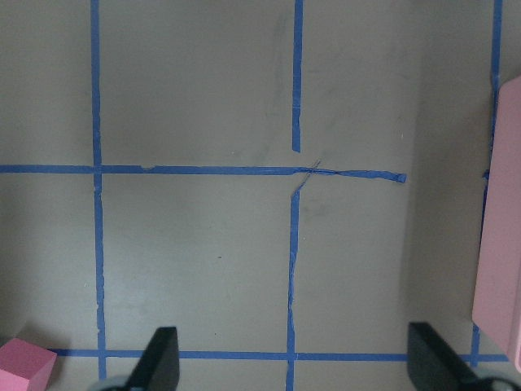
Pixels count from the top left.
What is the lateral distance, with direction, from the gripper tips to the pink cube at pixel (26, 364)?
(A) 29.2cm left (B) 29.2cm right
A
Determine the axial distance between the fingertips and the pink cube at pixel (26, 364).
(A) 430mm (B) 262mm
B
